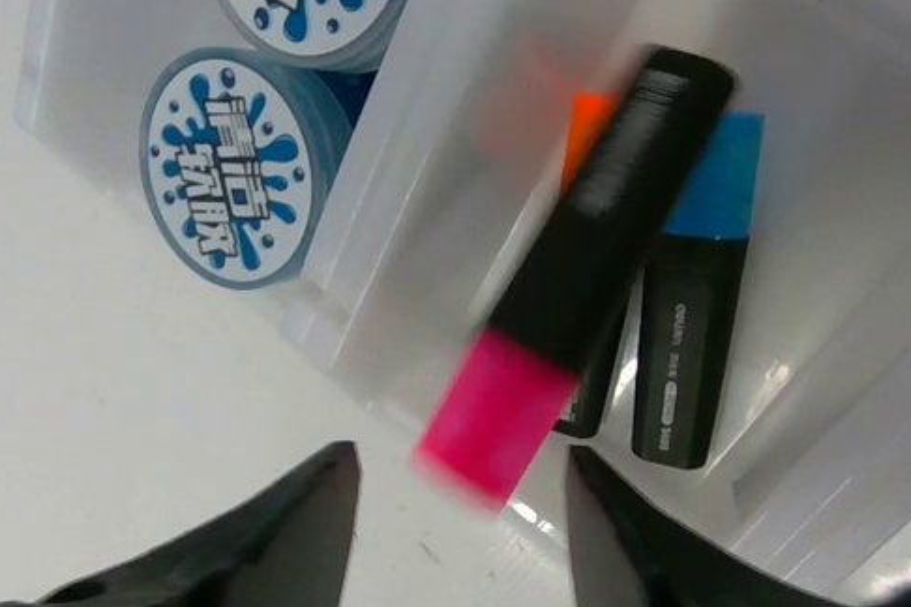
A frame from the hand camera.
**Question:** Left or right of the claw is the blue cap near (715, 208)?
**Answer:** Right.

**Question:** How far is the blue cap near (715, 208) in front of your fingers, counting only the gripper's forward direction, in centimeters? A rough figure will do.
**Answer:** 8 centimeters.

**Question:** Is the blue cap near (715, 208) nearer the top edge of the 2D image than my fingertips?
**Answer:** Yes.

